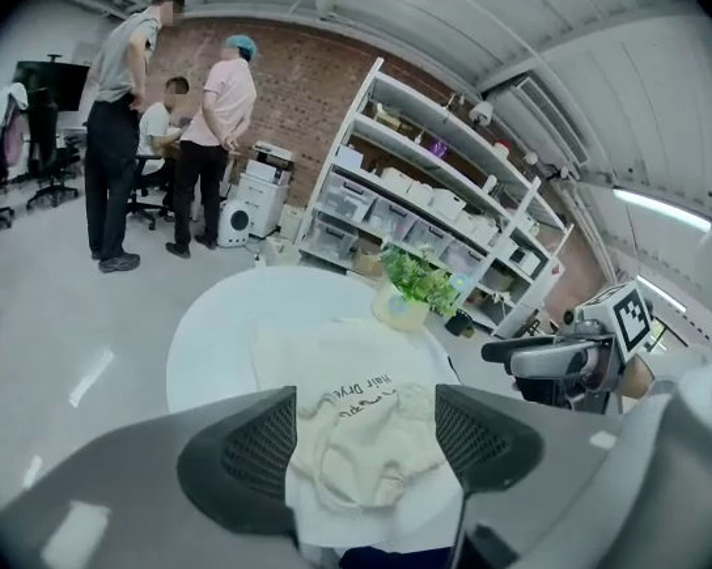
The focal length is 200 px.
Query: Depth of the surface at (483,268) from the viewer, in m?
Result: 1.99 m
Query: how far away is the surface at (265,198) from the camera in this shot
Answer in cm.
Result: 172 cm
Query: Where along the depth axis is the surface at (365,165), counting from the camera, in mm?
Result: 1959 mm
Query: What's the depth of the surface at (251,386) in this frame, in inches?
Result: 7 in
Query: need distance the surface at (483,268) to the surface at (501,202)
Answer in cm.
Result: 105 cm
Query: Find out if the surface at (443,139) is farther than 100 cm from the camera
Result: Yep
